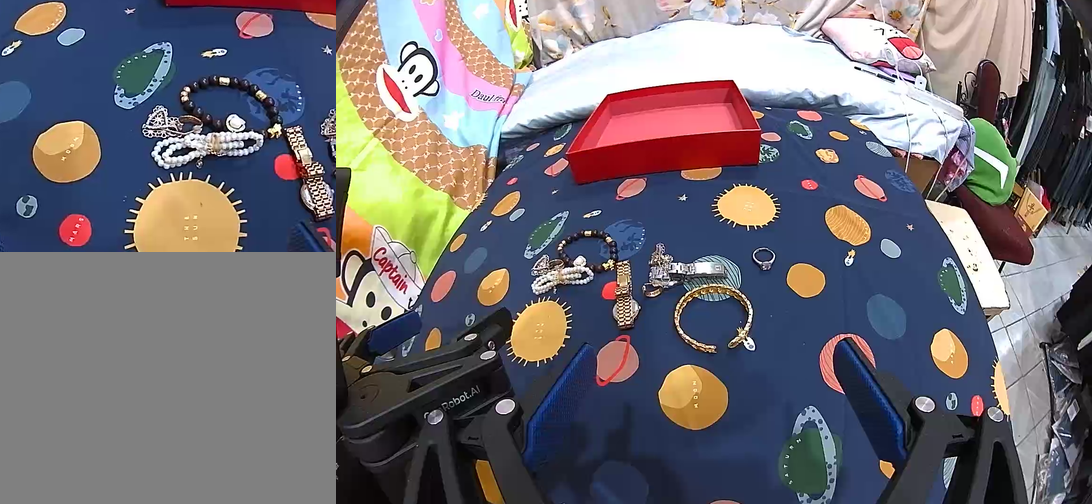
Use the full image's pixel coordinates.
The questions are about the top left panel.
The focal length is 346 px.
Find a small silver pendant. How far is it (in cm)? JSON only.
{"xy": [163, 121], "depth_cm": 23.7}
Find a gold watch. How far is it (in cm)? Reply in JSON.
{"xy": [312, 179], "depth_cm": 19.9}
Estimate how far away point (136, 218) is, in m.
0.196
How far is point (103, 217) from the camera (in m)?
0.198
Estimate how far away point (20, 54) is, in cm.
28.7
